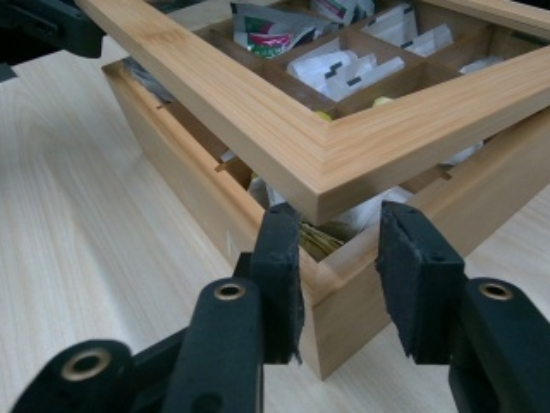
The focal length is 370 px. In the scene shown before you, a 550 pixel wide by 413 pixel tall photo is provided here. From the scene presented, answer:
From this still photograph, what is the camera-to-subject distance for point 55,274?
0.792ft

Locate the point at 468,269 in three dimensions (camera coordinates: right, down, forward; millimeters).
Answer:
(109, 35, 201)

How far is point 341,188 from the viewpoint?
8.4 cm

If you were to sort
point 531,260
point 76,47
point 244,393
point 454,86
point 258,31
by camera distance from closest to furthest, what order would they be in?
point 244,393 < point 454,86 < point 531,260 < point 76,47 < point 258,31

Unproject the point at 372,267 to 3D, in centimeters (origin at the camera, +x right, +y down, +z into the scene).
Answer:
(3.5, 2.2, 13.1)

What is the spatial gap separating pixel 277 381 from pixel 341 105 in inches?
5.50

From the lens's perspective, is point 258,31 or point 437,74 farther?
point 258,31

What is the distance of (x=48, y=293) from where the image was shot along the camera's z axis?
9.14 inches

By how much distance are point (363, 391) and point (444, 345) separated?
11.2 cm

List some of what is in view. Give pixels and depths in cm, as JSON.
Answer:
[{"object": "lid", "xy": [287, 121], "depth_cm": 10.4}]

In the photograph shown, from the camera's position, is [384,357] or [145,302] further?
[145,302]

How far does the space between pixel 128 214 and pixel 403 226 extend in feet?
0.745

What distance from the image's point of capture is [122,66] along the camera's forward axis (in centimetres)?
25.6

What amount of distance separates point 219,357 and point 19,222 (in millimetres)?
281

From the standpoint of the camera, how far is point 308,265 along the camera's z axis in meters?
0.130

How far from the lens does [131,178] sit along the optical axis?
0.295 m

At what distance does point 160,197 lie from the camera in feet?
0.904

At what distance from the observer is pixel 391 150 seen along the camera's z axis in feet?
0.303
